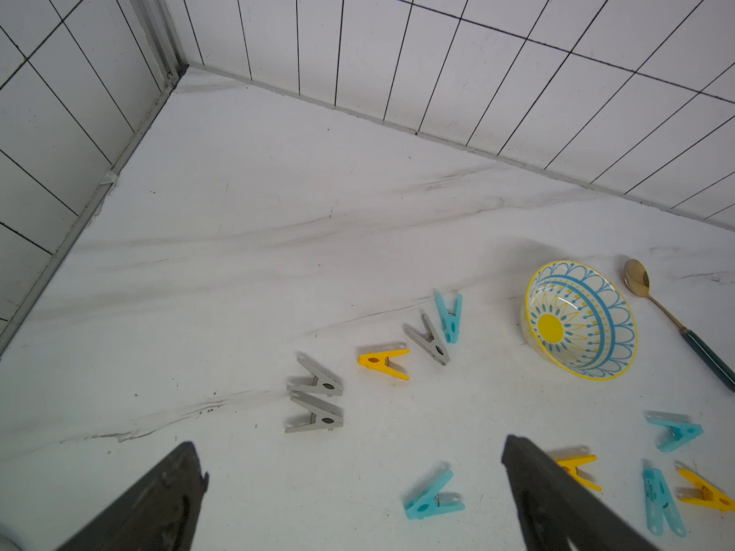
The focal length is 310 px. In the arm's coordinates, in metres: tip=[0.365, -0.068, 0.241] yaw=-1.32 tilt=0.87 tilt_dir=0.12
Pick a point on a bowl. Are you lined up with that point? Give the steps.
Bowl: at (576, 318)
Going straight down, the gripper lands at: (310, 425)
Offset right in the picture ≈ 0.309 m
Offset up in the picture ≈ 0.106 m
Picture right, in the arm's axes = (cos(yaw), sin(yaw)) = (cos(-1.32), sin(-1.32)) = (0.248, -0.969)
Picture up, in the arm's axes = (-sin(yaw), cos(yaw)) = (0.969, 0.248)
Move = offset right × picture right + offset up × picture up = 0.309 × (0.248, -0.969) + 0.106 × (0.969, 0.248) = (0.179, -0.273) m
Goal = tip + move = (0.365, -0.068) + (0.179, -0.273) = (0.544, -0.341) m
Distance to move = √(0.179² + (-0.273)²) = 0.326 m
Lined up (within 0.02 m)? 0.326 ≥ 0.02, so no
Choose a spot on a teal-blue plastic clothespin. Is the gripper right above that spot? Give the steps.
Teal-blue plastic clothespin: at (448, 316)
Going straight down, the gripper lands at: (310, 425)
Offset right in the picture ≈ 0.154 m
Offset up in the picture ≈ 0.105 m
Picture right, in the arm's axes = (cos(yaw), sin(yaw)) = (cos(-1.32), sin(-1.32)) = (0.248, -0.969)
Picture up, in the arm's axes = (-sin(yaw), cos(yaw)) = (0.969, 0.248)
Move = offset right × picture right + offset up × picture up = 0.154 × (0.248, -0.969) + 0.105 × (0.969, 0.248) = (0.140, -0.123) m
Goal = tip + move = (0.365, -0.068) + (0.140, -0.123) = (0.505, -0.191) m
Distance to move = √(0.140² + (-0.123)²) = 0.186 m
Lined up (within 0.02 m)? 0.186 ≥ 0.02, so no
